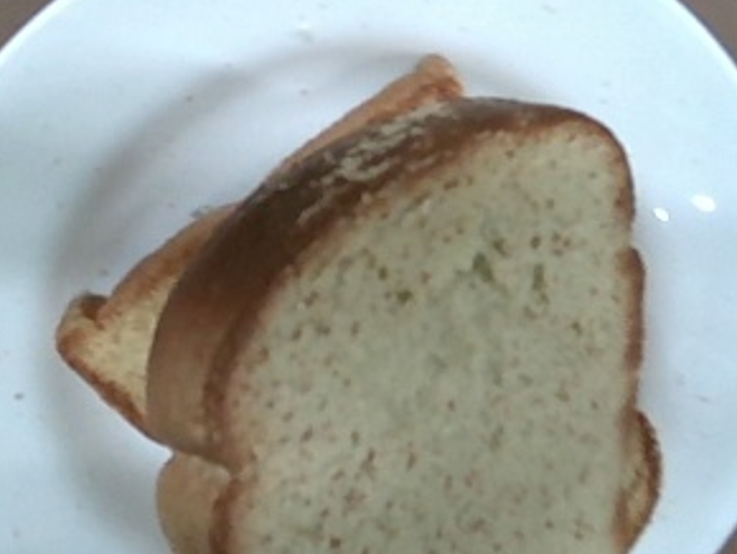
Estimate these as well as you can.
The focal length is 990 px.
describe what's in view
Slices of bread are stacked on a white plate, seen close up from above. The front slice shows a pale cut face with a brown crust, and another piece sticks out from behind it. A bit of brown surface shows at the top corners.
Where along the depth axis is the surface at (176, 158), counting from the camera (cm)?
around 23.8 centimetres
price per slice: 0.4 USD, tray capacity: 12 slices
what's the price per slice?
0.4 USD
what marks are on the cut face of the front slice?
Small brown specks and holes
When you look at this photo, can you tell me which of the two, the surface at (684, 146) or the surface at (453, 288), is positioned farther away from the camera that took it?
the surface at (684, 146)
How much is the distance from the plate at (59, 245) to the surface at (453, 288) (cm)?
around 11.4 centimetres
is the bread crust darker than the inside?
Yes, the crust is a darker brown than the inside.
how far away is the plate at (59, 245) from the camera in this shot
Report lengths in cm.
around 23.4 centimetres
